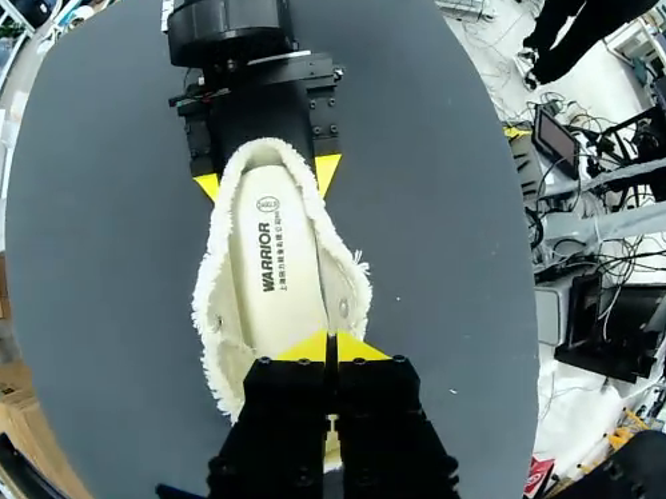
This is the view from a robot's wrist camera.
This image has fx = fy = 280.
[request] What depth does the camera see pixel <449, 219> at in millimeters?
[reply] Pixel <449, 219> sits about 241 mm away.
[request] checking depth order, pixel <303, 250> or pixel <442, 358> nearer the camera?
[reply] Pixel <303, 250> is in front.
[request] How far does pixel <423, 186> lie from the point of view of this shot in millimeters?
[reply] Roughly 241 mm.
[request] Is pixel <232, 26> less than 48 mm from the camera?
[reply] nope
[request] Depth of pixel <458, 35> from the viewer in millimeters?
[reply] 1100 mm from the camera.
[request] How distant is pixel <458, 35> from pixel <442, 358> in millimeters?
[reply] ~1643 mm
